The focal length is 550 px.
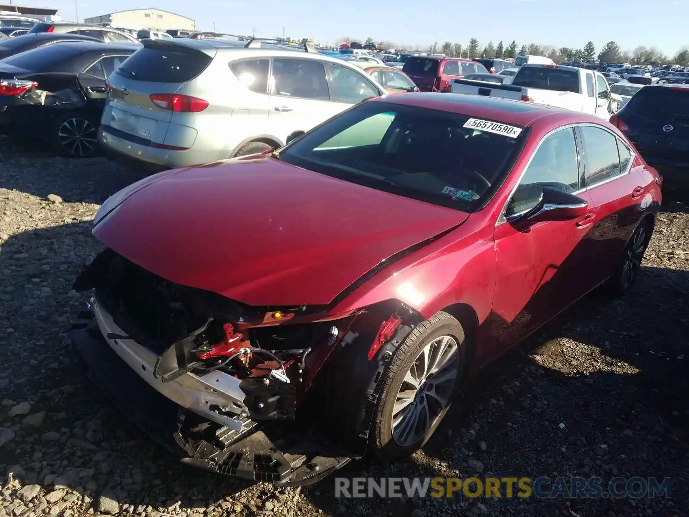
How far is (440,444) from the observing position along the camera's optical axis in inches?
117

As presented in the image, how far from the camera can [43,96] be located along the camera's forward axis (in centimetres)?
721

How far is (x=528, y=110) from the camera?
3.70 m

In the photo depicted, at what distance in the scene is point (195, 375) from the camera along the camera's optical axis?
2.23m

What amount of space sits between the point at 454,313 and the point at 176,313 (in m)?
1.34

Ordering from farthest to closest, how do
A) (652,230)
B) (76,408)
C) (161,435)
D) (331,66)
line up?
(331,66)
(652,230)
(76,408)
(161,435)

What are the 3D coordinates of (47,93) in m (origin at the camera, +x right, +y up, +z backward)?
(-3.91, 2.17, -7.25)

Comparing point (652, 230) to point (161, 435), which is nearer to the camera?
point (161, 435)

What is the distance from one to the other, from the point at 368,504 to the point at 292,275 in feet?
3.73

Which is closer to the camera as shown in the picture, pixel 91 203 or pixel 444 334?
pixel 444 334

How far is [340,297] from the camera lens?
7.49 ft

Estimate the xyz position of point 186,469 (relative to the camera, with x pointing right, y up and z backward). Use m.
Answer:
(-0.74, -0.99, -2.58)

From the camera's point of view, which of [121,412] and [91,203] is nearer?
[121,412]

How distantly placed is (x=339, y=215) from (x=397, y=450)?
3.88 ft

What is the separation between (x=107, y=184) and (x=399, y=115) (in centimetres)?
429

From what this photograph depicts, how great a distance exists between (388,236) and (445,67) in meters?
17.8

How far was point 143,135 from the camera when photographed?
18.7ft

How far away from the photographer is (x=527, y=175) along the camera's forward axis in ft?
10.6

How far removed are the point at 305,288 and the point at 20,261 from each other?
10.8 ft

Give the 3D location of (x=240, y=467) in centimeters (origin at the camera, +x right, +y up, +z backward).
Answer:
(-42, -84, -221)

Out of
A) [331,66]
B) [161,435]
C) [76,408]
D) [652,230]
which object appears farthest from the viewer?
[331,66]

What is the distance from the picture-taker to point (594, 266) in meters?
4.08

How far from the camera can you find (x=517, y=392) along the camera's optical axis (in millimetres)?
3494
